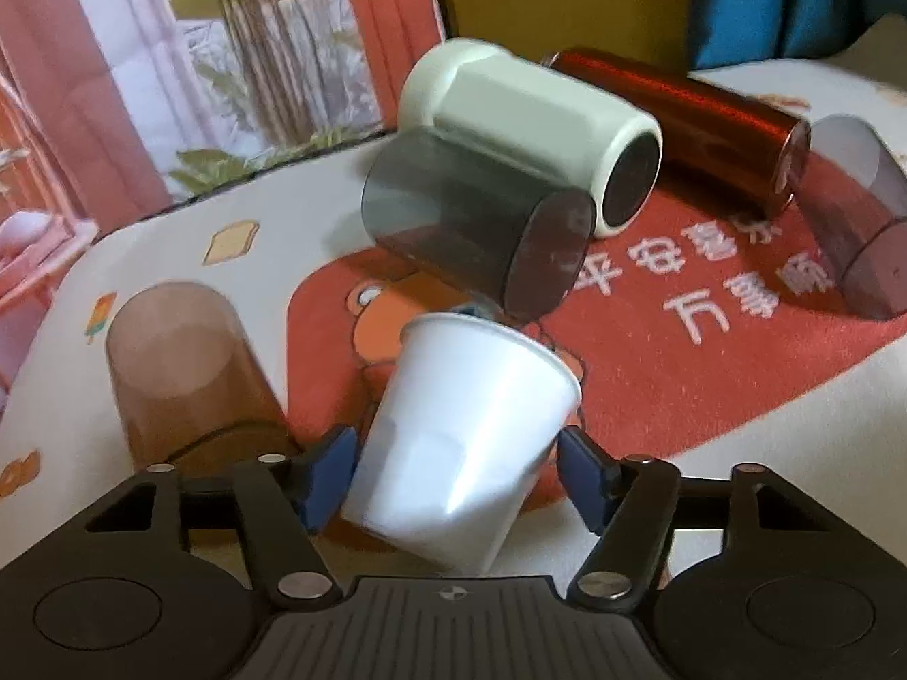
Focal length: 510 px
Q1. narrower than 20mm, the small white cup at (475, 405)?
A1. nope

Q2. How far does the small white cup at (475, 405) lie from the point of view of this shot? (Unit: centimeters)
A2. about 13.3cm

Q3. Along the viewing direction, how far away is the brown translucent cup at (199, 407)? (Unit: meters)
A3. about 0.148m

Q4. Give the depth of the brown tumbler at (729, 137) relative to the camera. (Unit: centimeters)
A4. about 23.8cm

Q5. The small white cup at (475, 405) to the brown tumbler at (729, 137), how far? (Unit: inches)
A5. about 8.5in

